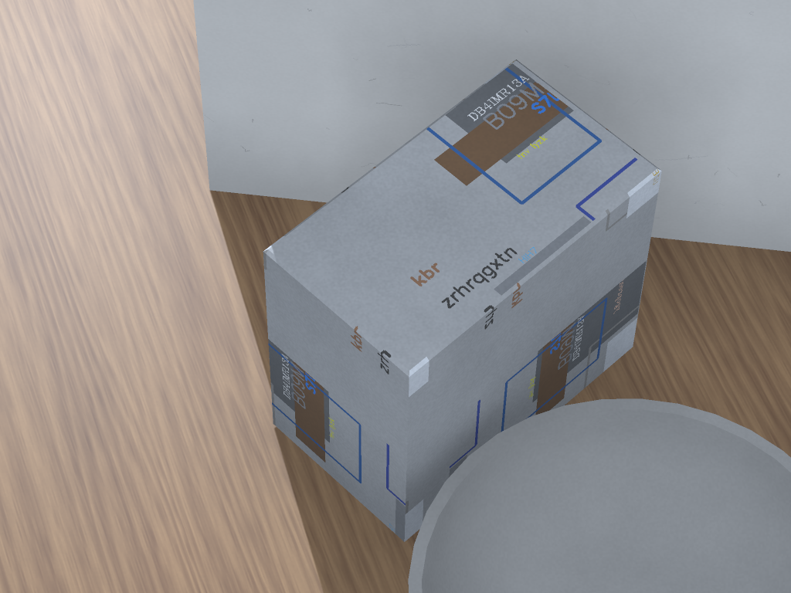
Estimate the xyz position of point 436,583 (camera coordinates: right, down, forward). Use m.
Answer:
(0.009, 0.065, 0.548)

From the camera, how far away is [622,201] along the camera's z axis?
0.54 meters

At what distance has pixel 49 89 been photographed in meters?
0.66

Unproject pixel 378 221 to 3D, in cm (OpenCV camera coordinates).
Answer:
(-0.4, -1.7, 53.9)

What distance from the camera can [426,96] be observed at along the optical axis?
594mm

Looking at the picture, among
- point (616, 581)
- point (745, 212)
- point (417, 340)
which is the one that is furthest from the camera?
point (745, 212)

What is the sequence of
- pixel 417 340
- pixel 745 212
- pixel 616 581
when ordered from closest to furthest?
pixel 417 340 < pixel 616 581 < pixel 745 212

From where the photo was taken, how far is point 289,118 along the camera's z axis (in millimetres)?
608

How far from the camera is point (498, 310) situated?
0.53 m

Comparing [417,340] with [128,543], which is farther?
[128,543]

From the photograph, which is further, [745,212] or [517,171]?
[745,212]

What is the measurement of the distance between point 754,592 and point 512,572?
5.7cm

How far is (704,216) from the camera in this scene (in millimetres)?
620

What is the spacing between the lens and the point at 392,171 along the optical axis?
1.795 feet

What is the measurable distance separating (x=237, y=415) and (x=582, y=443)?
0.09 m

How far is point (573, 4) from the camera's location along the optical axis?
560 millimetres

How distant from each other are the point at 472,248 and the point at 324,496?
0.08 m

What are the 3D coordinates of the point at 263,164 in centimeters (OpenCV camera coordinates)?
(-3.4, -3.4, 62.5)

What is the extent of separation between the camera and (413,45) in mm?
579

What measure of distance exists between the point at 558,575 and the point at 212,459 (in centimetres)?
9.0

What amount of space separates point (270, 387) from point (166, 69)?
0.11 metres

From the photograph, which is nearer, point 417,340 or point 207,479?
point 417,340

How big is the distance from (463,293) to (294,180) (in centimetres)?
11.3
